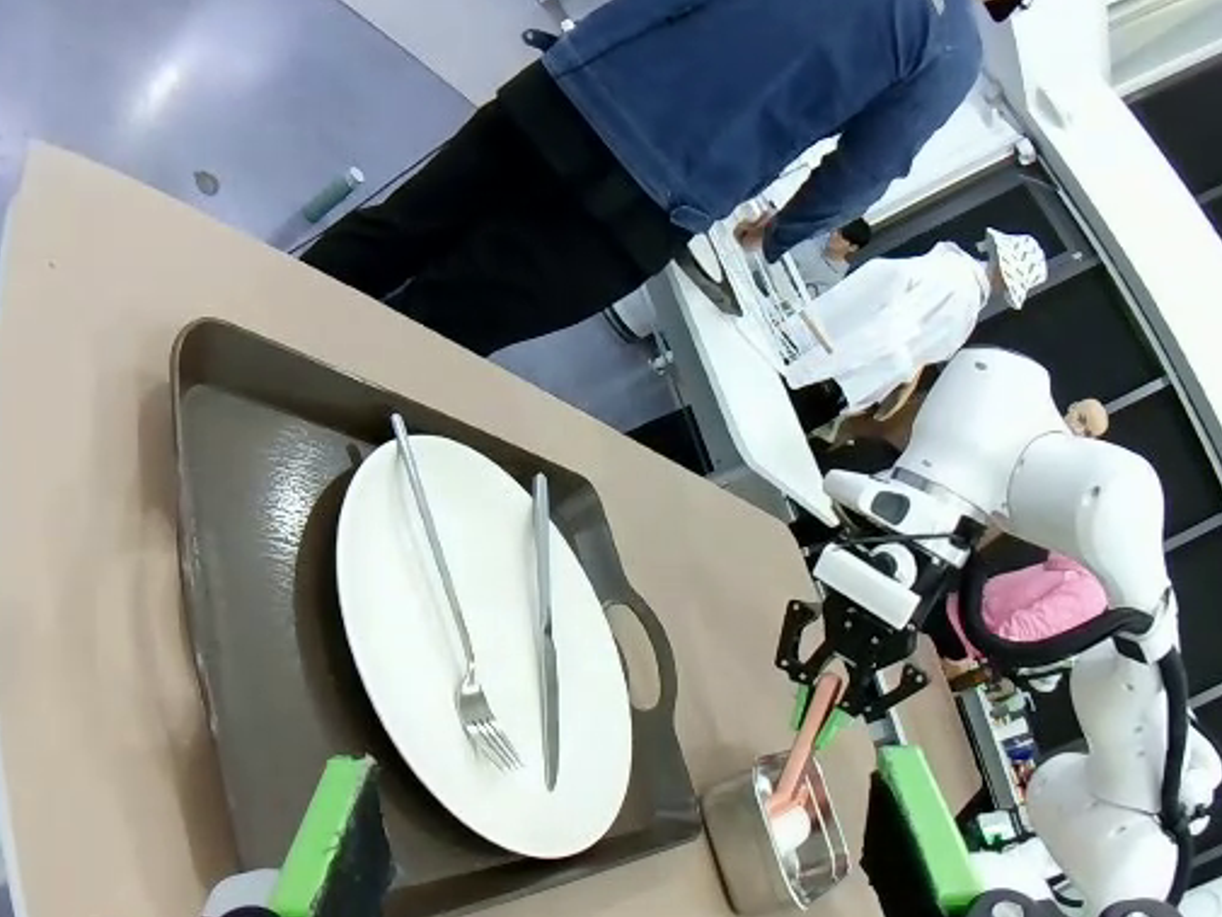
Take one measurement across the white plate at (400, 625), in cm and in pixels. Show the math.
Real size ≈ 20.8 cm
Opposite edges: (431, 507), (561, 854)
Apparent size = sqrt((561 - 431)^2 + (854 - 507)^2) = 371 px
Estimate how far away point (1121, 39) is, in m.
3.522
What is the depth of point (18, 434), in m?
0.290
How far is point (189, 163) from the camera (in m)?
1.656
